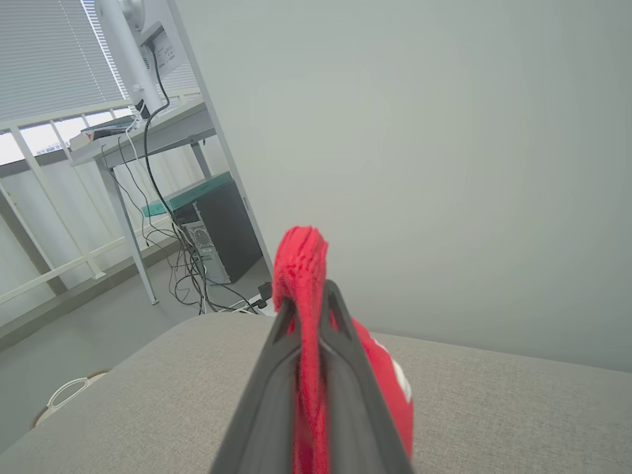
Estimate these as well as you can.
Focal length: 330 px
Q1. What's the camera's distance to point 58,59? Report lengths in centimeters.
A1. about 155.5 centimeters

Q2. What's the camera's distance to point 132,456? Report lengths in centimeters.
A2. about 33.8 centimeters

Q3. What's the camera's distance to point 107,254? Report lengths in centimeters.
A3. about 175.1 centimeters

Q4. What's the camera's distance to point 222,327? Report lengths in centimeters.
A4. about 56.6 centimeters

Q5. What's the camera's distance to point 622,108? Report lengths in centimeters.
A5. about 37.9 centimeters

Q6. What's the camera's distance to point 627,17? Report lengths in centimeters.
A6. about 34.0 centimeters

